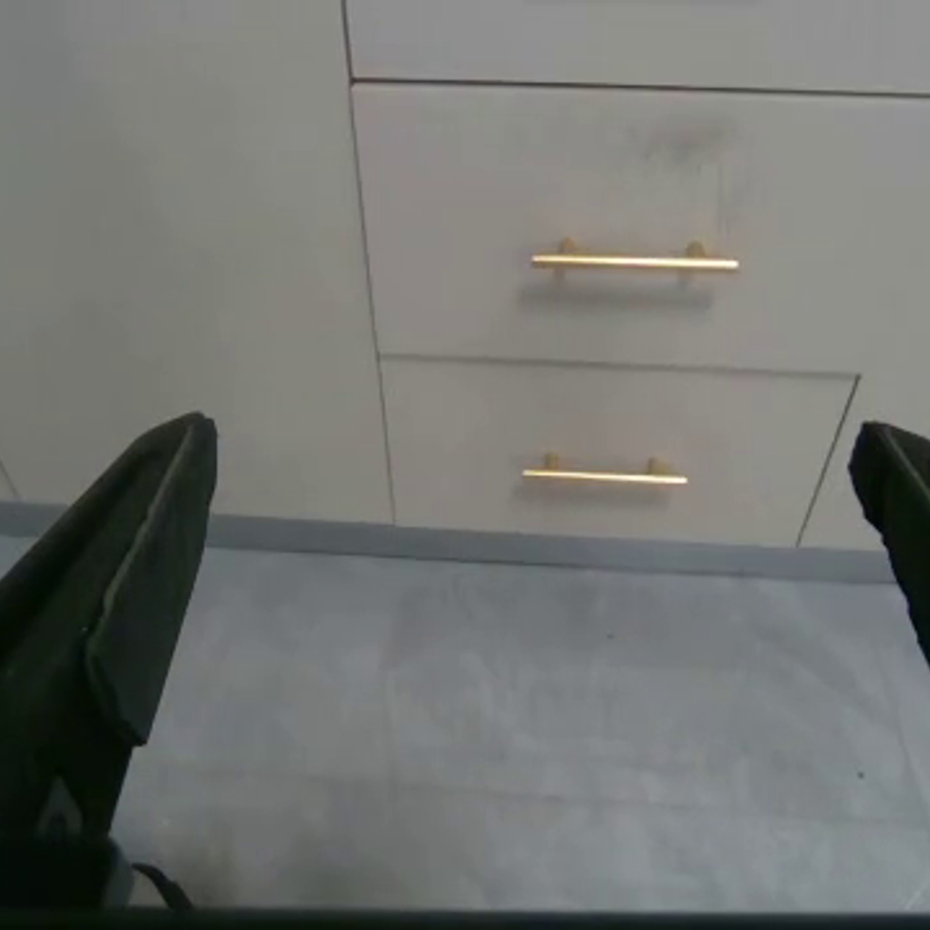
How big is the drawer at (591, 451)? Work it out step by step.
Real size ≈ 38.1 cm
Edges: (390, 443), (824, 461)
Size in pixels = sqrt((824 - 390)^2 + (461 - 443)^2) = 434 px
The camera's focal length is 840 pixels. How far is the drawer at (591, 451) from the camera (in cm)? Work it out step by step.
Distance = focal length * real size / size in pixels = 840 * 38.1 / 434 = 73.7 cm
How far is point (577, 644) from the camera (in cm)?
84.4
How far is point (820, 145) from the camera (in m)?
0.546
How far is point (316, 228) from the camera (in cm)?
61.9
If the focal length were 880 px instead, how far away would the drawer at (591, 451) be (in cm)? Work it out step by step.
Distance = focal length * real size / size in pixels = 880 * 38.1 / 434 = 77.3 cm
